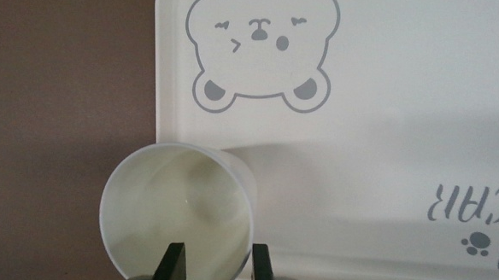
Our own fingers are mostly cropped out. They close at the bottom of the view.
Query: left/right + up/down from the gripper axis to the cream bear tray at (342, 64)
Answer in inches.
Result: Right 3 inches; up 4 inches
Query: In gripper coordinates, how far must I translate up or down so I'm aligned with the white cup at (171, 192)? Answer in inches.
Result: Up 1 inch
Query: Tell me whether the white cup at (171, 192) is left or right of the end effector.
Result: Left
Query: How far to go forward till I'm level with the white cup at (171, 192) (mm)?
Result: 59 millimeters
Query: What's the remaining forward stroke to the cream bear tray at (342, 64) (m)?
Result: 0.06 meters
